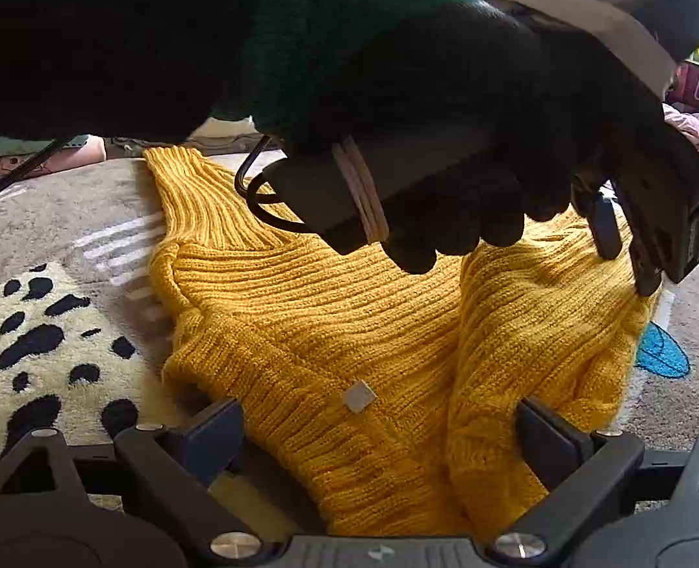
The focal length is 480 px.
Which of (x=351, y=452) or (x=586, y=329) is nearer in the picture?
(x=351, y=452)

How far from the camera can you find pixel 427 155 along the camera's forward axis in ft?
0.487

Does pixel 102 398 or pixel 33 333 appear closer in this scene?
pixel 102 398

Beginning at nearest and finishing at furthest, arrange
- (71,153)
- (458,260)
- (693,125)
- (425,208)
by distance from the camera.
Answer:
(425,208), (458,260), (71,153), (693,125)

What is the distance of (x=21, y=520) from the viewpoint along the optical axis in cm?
5.3

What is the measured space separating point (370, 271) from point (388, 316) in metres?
0.043

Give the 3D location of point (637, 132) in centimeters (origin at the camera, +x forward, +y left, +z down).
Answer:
(14.4, -10.2, -5.5)

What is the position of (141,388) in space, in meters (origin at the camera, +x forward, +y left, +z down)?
(0.183, 0.086, 0.042)

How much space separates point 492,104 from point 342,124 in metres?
0.046

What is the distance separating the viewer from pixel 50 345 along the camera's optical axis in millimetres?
201

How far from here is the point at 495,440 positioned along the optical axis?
13.6cm

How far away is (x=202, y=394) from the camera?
0.177 metres

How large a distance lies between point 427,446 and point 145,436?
0.094 metres

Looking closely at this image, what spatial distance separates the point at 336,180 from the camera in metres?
0.149

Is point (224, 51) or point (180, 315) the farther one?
point (180, 315)

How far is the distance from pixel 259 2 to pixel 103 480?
0.120 meters

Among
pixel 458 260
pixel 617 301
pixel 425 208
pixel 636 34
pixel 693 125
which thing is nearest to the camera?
pixel 636 34

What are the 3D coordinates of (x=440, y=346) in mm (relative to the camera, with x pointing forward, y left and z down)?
(204, -39, 27)

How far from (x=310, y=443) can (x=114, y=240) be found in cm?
22.7

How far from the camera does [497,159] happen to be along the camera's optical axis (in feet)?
0.507

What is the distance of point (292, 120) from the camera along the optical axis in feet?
0.460

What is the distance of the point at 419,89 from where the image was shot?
131 mm

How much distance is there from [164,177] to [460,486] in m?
0.343
